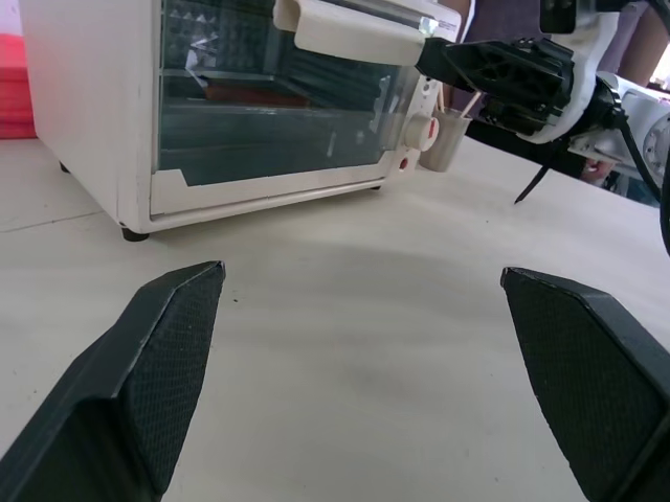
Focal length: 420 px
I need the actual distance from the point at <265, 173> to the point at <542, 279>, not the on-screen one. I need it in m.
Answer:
~0.263 m
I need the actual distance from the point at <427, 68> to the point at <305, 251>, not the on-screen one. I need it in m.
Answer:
~0.167 m
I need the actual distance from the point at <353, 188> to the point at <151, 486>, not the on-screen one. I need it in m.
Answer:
~0.356 m
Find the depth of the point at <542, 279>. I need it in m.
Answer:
~0.089 m
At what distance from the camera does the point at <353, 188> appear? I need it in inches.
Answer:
~15.9 in
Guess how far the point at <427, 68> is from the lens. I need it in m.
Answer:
~0.300 m
